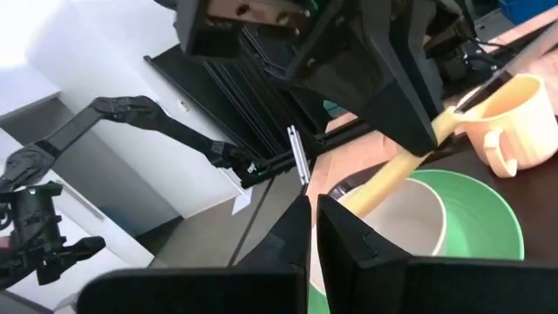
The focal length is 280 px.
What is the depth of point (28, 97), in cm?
279.5
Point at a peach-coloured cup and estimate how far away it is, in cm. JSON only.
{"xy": [510, 126], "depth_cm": 30.4}
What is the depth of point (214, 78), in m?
2.942
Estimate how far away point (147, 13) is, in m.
2.695
